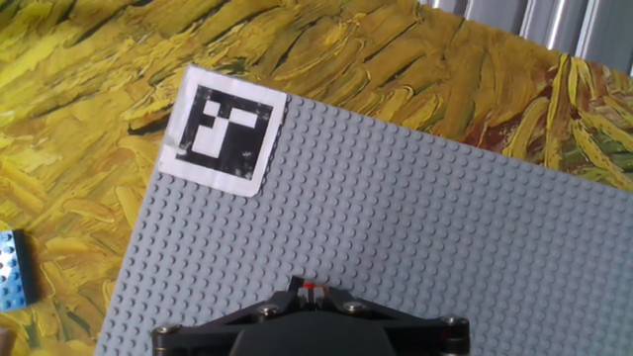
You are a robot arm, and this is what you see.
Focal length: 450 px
What's the z-distance of the black-and-white marker @ column 227, row 113 from the camera?
=> It's roughly 28.5 centimeters from the lens.
The black-and-white marker @ column 227, row 113 — how wide is it in reality?
=> roughly 6.7 centimeters
